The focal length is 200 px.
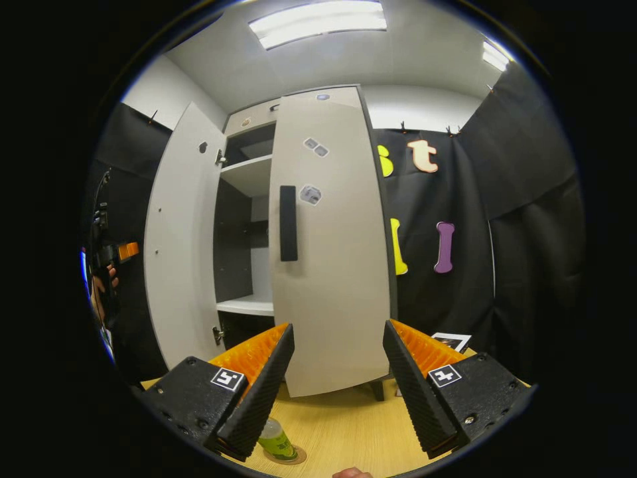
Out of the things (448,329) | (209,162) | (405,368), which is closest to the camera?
(405,368)

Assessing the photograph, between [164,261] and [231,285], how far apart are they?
309 millimetres

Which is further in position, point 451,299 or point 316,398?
point 451,299

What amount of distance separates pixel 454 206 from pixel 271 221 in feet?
3.20

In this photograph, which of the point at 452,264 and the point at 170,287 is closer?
the point at 170,287

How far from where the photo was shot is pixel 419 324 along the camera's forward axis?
2.704 ft

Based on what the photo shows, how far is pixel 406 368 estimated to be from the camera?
0.08 meters

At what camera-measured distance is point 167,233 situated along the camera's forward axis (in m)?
0.37

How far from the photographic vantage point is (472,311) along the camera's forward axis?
2.530 ft

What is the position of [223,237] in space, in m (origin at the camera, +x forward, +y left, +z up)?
(0.617, 0.317, 0.012)

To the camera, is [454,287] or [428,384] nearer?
[428,384]

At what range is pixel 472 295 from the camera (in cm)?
78.6

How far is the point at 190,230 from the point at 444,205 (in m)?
1.09

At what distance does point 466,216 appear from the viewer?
0.84 meters

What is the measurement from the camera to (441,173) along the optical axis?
893 millimetres

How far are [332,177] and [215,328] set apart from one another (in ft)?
1.82

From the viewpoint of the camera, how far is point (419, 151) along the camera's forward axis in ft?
3.02

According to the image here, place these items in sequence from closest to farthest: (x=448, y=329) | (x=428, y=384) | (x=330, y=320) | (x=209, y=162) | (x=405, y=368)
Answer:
(x=428, y=384) < (x=405, y=368) < (x=330, y=320) < (x=209, y=162) < (x=448, y=329)

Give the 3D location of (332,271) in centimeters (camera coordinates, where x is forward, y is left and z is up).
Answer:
(34.9, -2.4, -6.5)

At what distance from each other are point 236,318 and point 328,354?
412 millimetres

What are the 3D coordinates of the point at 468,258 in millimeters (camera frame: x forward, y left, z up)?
(818, -775, -97)

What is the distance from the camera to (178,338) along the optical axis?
0.32 metres

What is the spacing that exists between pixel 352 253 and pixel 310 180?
176mm
